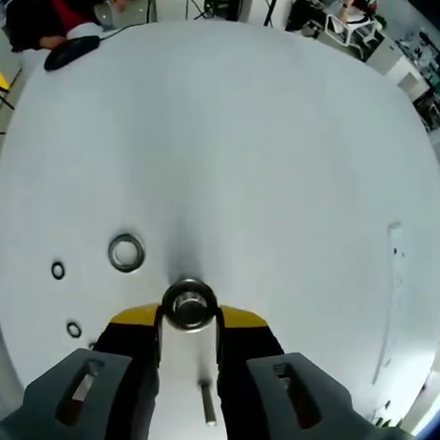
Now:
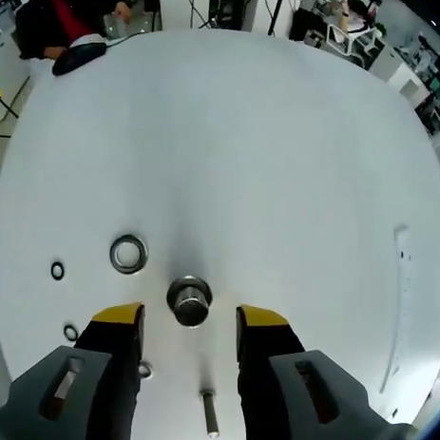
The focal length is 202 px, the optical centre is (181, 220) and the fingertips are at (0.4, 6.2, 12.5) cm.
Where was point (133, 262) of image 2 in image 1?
[132, 260]
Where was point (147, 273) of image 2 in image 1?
[145, 270]
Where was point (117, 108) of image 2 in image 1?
[111, 105]
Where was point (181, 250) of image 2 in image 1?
[177, 248]
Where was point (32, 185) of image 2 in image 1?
[29, 185]
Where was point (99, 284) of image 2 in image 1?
[98, 283]
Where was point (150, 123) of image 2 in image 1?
[144, 120]
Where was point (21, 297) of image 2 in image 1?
[23, 297]
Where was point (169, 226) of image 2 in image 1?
[165, 225]
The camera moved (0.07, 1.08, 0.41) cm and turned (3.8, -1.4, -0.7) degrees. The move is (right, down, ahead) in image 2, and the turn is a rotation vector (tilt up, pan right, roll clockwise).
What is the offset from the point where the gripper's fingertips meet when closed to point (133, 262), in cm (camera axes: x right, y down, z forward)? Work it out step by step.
Match in image 1: (132, 260)
Lens distortion: small
With the camera's turn undone = (132, 260) rotated by (-3.8, 1.4, 0.7) degrees = (136, 273)
Shift in y = 273 - 262 = 11 px
Pixels from centre = 273 - 220 = 53 px
Depth = (focal length * move down - pixels from centre * move ahead) / shift = (202 * 1.08 - 53 * 0.41) / 11 = (218.16 - 21.73) / 11 = 196.43 / 11 = 17.9 cm
Right of the camera ~ -4.3 cm
Down from the camera ~ 3.9 cm
From the fingertips = (right, down, depth) - fingertips = (-4.3, 3.9, 17.9) - (0.4, 6.2, 12.5) = (-4.7, -2.3, 5.4) cm
Is that point where the fingertips would close? no
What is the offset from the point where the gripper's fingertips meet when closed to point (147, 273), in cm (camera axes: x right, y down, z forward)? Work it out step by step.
Match in image 1: (145, 270)
Lens distortion: small
With the camera's turn undone = (145, 270) rotated by (-3.8, 1.4, 0.7) degrees = (149, 284)
Shift in y = 284 - 273 = 11 px
Pixels from centre = 284 - 220 = 64 px
Depth = (focal length * move down - pixels from centre * move ahead) / shift = (202 * 1.08 - 64 * 0.41) / 11 = (218.16 - 26.24) / 11 = 191.92 / 11 = 17.4 cm
Right of the camera = (x - centre x) * depth / focal length = (147 - 181) * 17.4 / 202 = -2.9 cm
Down from the camera = (y - centre y) * depth / focal length = (273 - 220) * 17.4 / 202 = 4.6 cm
From the fingertips = (right, down, depth) - fingertips = (-2.9, 4.6, 17.4) - (0.4, 6.2, 12.5) = (-3.3, -1.6, 4.9) cm
Is that point where the fingertips would close? no
